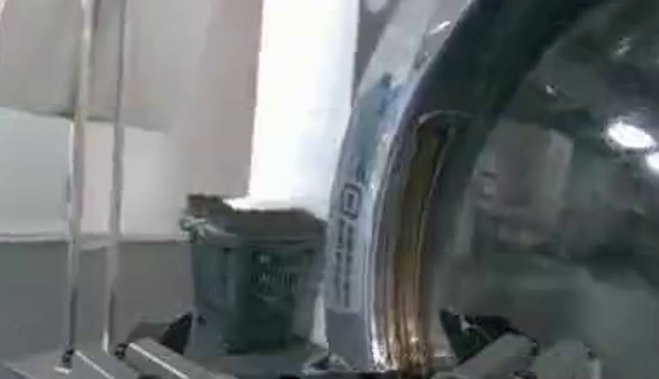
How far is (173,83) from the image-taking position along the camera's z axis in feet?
5.39

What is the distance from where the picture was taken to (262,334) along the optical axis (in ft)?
5.40

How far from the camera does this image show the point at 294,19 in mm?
2201

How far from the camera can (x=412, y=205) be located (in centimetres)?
42.8

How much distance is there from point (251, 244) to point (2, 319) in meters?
0.84

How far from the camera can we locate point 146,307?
2.07 meters

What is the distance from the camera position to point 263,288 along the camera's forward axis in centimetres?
162.3

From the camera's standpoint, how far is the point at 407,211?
1.403ft

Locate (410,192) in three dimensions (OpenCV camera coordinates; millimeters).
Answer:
(59, 3, 424)

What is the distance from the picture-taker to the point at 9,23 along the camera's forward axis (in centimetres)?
122.6

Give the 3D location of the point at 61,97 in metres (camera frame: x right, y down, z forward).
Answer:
(-0.658, -0.224, 1.362)

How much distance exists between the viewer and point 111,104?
1462 millimetres

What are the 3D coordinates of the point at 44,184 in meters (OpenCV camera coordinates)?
(-1.547, -0.027, 3.005)

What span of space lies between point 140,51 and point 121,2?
14.0 cm
